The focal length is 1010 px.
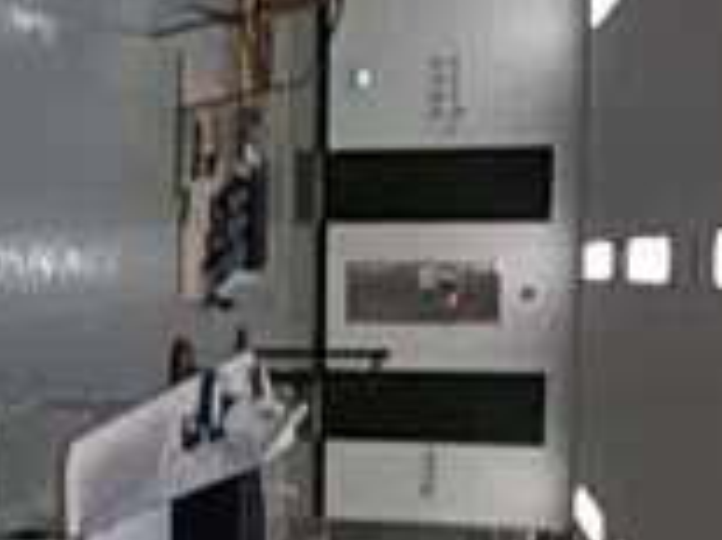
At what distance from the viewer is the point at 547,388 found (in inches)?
321.04

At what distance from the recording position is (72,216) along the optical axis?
319.0 cm

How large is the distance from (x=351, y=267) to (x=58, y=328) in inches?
200.43

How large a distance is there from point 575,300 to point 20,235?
5.80 m

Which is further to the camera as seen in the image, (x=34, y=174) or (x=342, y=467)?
(x=342, y=467)

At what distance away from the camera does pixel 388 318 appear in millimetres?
8125

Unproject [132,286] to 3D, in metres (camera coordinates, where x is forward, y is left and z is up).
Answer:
(3.852, 0.889, -0.064)

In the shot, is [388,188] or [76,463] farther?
[388,188]

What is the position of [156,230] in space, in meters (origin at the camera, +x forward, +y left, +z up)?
(4.229, 0.872, 0.166)

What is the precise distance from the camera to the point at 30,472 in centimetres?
262.8

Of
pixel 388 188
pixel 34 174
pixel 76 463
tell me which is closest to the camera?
pixel 76 463

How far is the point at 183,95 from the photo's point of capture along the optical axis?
4.68m

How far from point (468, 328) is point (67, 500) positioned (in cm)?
712.5

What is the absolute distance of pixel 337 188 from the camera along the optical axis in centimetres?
798.3

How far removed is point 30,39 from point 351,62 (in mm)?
5124

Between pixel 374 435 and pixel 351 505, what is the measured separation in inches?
25.77

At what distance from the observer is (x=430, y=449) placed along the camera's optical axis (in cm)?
833.8

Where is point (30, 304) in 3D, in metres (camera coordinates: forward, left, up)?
(2.815, 0.954, -0.099)

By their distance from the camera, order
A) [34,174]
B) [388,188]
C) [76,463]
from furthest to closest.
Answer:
1. [388,188]
2. [34,174]
3. [76,463]

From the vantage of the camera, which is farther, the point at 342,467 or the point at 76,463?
the point at 342,467

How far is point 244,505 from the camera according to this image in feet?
4.75

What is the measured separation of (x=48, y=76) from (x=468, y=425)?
19.205 feet

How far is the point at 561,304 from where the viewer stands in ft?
26.18
